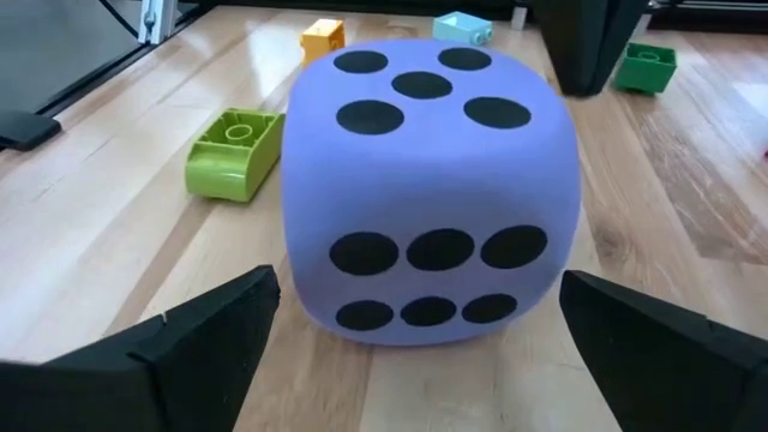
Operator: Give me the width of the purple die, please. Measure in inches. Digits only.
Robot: 2.9
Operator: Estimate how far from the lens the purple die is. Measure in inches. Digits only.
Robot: 3.4
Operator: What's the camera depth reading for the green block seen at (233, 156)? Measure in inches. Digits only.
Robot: 7.3
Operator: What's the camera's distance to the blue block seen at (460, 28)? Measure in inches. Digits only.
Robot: 12.7
